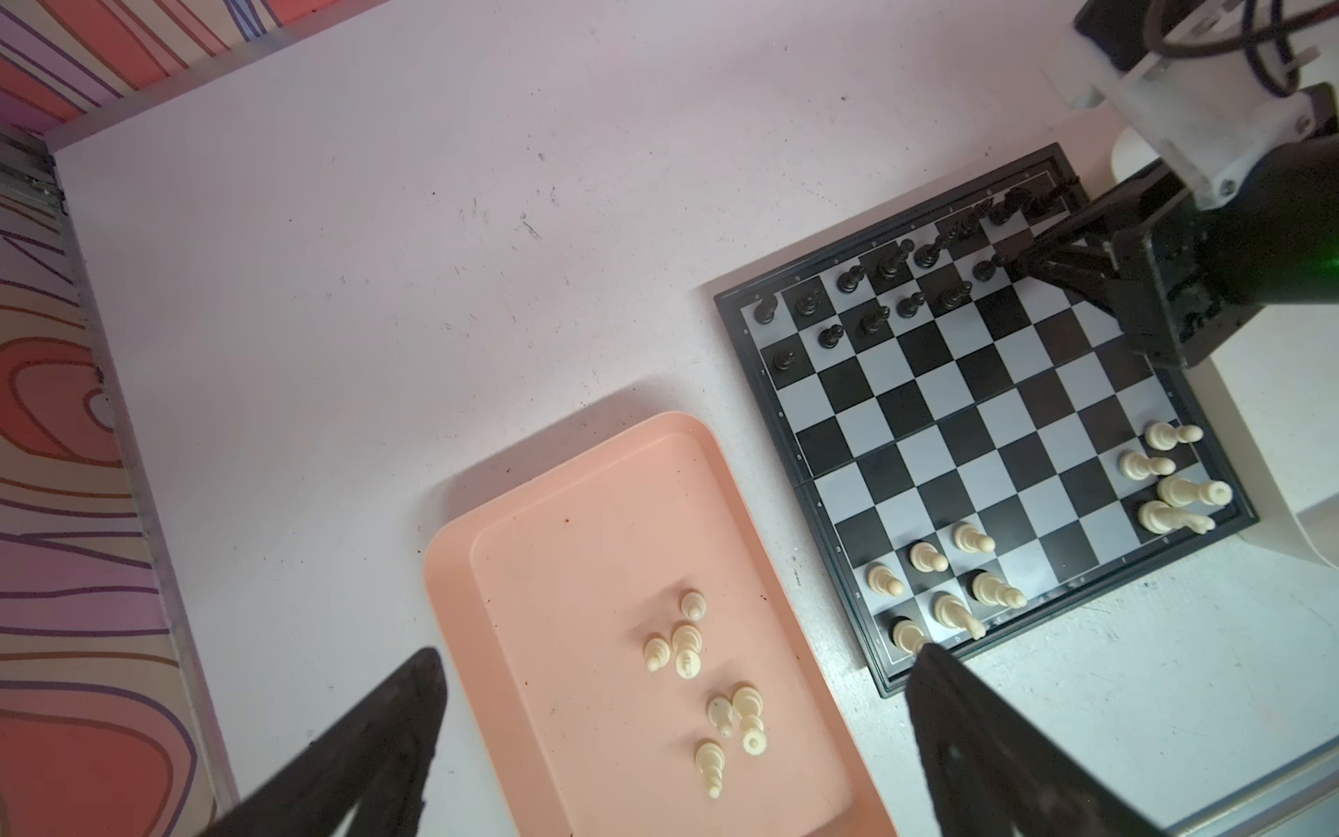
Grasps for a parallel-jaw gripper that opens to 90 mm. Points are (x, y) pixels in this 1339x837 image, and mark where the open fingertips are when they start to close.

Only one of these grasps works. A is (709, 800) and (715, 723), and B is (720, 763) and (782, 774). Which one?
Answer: A

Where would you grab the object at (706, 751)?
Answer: [[680, 755], [743, 762]]

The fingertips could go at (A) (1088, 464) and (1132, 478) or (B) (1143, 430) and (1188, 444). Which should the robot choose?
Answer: B

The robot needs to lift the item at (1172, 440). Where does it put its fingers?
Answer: [[1127, 421], [1205, 451]]

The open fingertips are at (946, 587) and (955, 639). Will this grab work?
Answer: Yes

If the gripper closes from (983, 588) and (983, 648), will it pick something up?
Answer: No

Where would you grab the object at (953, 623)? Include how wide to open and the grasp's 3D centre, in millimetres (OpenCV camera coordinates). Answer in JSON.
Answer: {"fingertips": [[948, 587], [954, 640]], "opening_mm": 28, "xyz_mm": [163, 109, 272]}

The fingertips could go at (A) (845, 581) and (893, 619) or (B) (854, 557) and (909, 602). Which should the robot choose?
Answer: B

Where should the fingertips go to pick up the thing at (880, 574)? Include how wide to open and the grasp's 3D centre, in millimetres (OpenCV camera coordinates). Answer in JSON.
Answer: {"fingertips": [[856, 564], [906, 596]], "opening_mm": 34, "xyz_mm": [124, 92, 277]}

